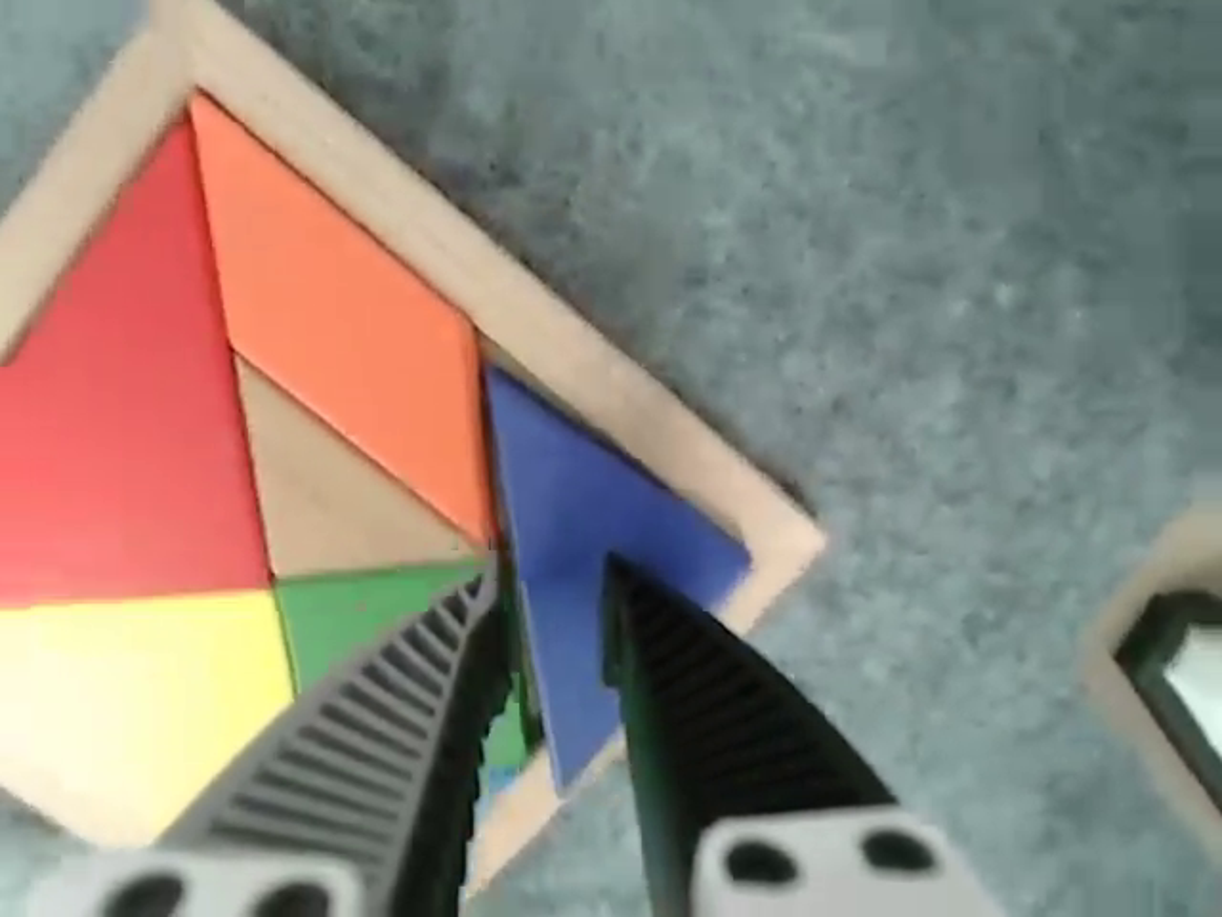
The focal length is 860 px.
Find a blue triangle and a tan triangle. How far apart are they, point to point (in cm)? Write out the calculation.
Blue triangle: pixel (583, 501), depth ≈ 11.9 cm
Tan triangle: pixel (337, 514), depth ≈ 12.1 cm
Difference in the image plane ≈ 3.4 cm
Depth difference = 12.1 − 11.9 = 0.2 cm
Distance = √(difference in the image plane² + depth difference²) = √(3.4² + 0.2²) = 3.4 cm
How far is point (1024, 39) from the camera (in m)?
0.099
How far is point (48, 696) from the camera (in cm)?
13.2
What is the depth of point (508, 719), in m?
0.131
